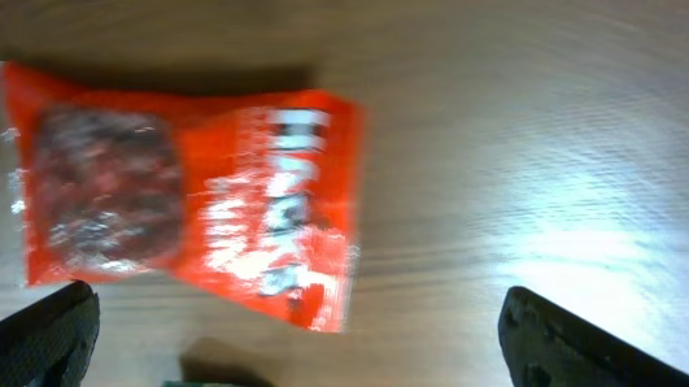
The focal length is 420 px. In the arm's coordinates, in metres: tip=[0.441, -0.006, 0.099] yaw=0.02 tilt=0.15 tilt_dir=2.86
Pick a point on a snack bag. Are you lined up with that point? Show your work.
Snack bag: pixel (195, 187)
Going straight down, the gripper lands at: (326, 162)
Error right in the image ≈ -0.054 m
Error up in the image ≈ -0.012 m
Image right, in the arm's axes = (cos(yaw), sin(yaw)) = (cos(0.02), sin(0.02)) = (1.000, 0.020)
Image up, in the arm's axes = (-sin(yaw), cos(yaw)) = (-0.020, 1.000)
Move = error right · image right + error up · image up = -0.054 · (1.000, 0.020) + (-0.012) · (-0.020, 1.000) = (-0.054, -0.013) m
Goal = tip + move = (0.441, -0.006) + (-0.054, -0.013) = (0.387, -0.019) m
Distance to move = √((-0.054)² + (-0.013)²) = 0.056 m
Lined up (within 0.02 m)? 0.056 ≥ 0.02, so no
